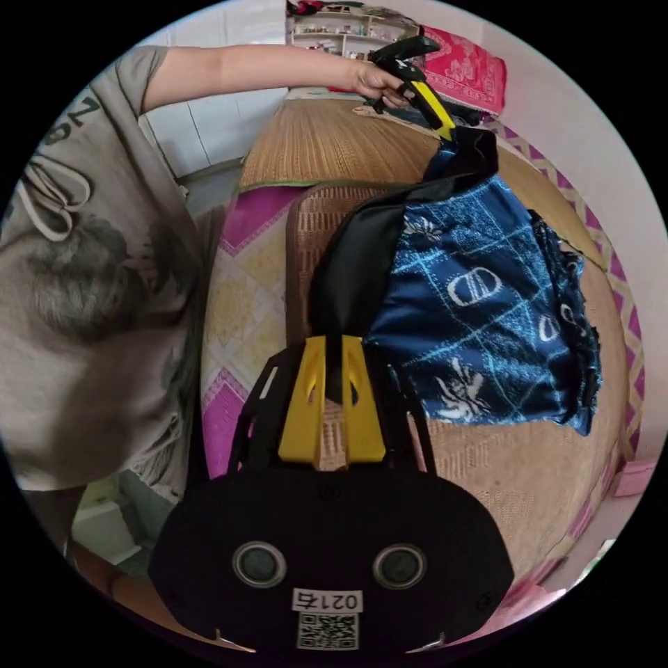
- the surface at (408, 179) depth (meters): 0.431
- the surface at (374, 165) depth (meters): 0.453
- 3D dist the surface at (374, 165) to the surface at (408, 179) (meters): 0.115
